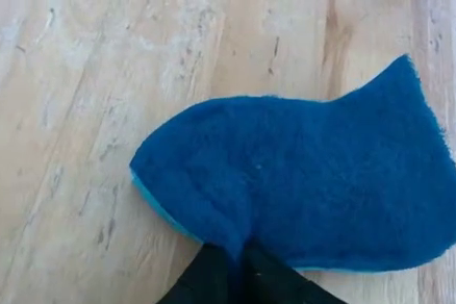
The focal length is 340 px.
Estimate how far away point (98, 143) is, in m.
0.109
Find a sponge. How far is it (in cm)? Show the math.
Location: (319, 187)
Edges: (282, 98), (322, 269)
Apparent size = sqrt((322 - 282)^2 + (269 - 98)^2) = 176 px
Physical size ≈ 5.8 cm
Depth = focal length * physical size / apparent size = 340 * 5.8 / 176 = 11.2 cm
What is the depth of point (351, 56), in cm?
13.8
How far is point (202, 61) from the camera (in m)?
0.125
